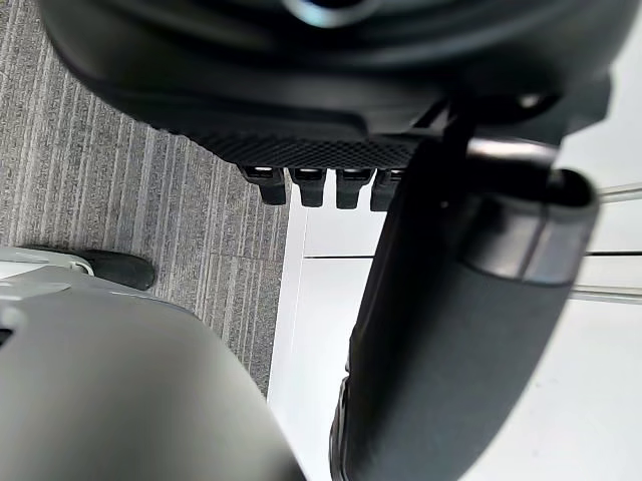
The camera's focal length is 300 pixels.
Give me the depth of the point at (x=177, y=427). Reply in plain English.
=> Relative to the camera, the point at (x=177, y=427) sits at a depth of 9 cm.
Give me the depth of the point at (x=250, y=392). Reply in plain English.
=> Relative to the camera, the point at (x=250, y=392) sits at a depth of 13 cm.
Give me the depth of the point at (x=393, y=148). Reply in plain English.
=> Relative to the camera, the point at (x=393, y=148) sits at a depth of 8 cm.
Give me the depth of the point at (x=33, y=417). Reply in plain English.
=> Relative to the camera, the point at (x=33, y=417) sits at a depth of 8 cm.
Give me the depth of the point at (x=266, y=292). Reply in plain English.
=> Relative to the camera, the point at (x=266, y=292) sits at a depth of 63 cm.
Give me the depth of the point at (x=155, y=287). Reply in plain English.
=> Relative to the camera, the point at (x=155, y=287) sits at a depth of 52 cm.
